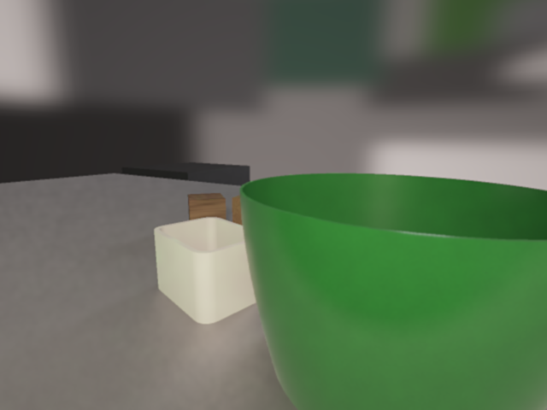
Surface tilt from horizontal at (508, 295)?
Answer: ~84°
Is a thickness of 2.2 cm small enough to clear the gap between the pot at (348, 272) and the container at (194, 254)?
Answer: No
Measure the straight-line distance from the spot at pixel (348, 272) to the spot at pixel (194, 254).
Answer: ~11.1 cm
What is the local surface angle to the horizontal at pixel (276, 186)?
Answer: ~87°
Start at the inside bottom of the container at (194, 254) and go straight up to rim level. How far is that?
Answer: ~4.2 cm
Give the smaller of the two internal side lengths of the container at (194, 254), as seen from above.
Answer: ~4.7 cm
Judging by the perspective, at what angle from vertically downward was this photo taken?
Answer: ~78°
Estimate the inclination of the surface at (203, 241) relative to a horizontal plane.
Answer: ~90°
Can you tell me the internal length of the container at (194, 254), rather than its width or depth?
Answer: ~6.4 cm
